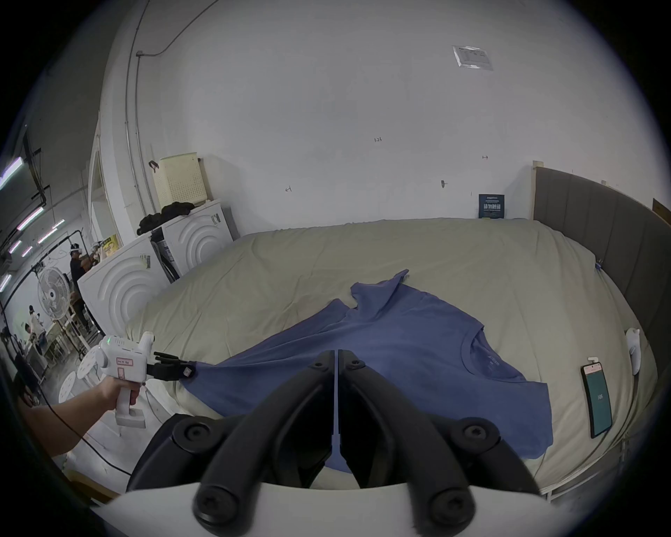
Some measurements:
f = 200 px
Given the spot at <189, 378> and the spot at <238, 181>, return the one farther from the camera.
Of the spot at <189, 378> and the spot at <238, 181>, the one with the larger depth is the spot at <238, 181>.
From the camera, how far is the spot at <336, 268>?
The range from the camera to the spot at <336, 268> is 675mm.
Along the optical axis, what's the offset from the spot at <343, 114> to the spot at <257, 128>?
The spot at <257, 128> is more remote from the camera than the spot at <343, 114> by 178mm.
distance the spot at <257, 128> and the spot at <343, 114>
The distance separating the spot at <257, 128> and the spot at <343, 114> is roughly 633mm.
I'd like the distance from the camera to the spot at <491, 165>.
The depth of the spot at <491, 165> is 790mm.
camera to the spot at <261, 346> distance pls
The spot at <261, 346> is at a depth of 415mm.
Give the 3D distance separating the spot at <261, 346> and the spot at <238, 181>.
The distance from the spot at <261, 346> to the spot at <238, 181> is 1430mm.
